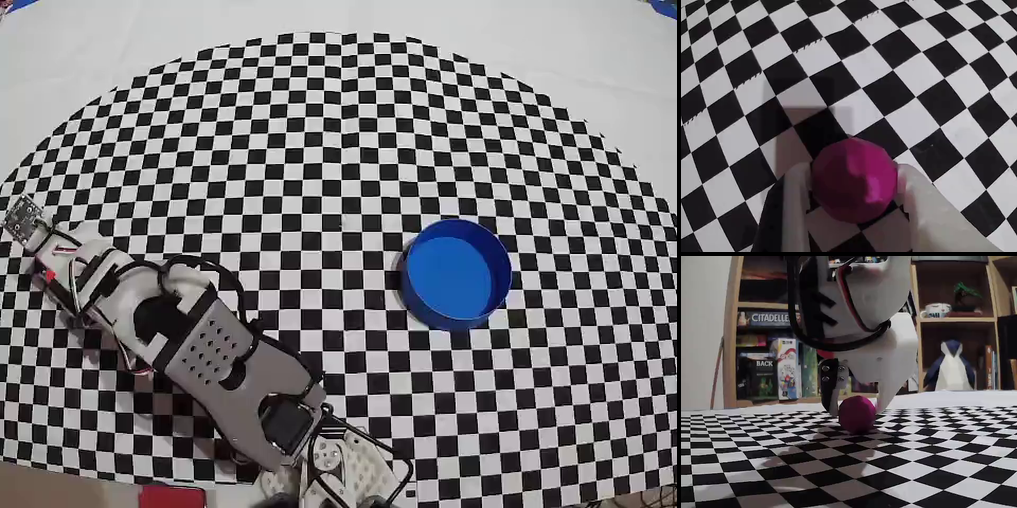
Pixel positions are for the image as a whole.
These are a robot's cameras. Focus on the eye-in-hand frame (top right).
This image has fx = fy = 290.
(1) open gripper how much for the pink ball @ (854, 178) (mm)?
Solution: around 35 millimetres
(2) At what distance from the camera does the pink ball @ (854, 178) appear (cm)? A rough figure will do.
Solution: around 11 centimetres
